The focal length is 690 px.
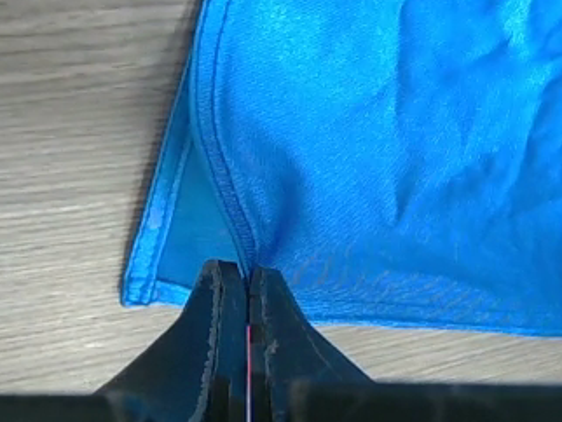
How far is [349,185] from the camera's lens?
0.20 m

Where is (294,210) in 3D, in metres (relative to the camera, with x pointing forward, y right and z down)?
(0.200, 0.004, 0.000)

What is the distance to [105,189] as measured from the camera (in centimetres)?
17.7

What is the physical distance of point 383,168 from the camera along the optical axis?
20.4 centimetres

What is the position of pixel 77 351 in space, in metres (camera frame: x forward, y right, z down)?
(0.206, -0.062, 0.042)

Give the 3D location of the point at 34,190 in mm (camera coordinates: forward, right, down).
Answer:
(170, -62, -5)

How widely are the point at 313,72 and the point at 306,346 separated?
0.10 meters

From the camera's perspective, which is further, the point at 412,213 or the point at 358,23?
the point at 412,213

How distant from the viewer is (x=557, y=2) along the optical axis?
0.19 metres

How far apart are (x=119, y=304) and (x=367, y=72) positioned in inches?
3.84

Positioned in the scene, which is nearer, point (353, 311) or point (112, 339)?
point (112, 339)

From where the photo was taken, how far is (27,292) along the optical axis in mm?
187

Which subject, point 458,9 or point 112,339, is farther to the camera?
point 112,339

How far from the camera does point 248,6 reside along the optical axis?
16.2 cm

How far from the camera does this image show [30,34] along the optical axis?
5.78 inches

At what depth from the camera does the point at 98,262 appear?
190 mm

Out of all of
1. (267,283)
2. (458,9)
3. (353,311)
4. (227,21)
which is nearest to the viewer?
(267,283)

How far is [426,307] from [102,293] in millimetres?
116

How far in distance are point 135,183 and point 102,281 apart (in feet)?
0.11

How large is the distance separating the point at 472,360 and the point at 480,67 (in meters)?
0.14

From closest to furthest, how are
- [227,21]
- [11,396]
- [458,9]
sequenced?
[11,396], [227,21], [458,9]

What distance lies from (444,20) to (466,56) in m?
0.01

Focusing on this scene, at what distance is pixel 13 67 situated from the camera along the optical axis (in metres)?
0.15
